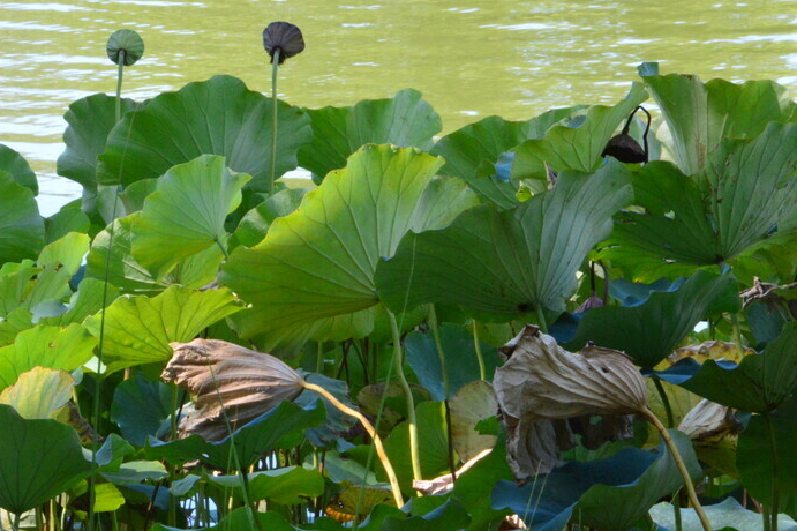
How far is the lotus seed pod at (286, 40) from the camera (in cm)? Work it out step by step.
Edges: (282, 21), (282, 64)
True size: about 8.9 cm
Apparent size = 64 - 21 = 43 px
Focal length: about 4420 px
Distance from the camera = focal length * true size / apparent size = 4420 * 8.9 / 43 = 914.8 cm
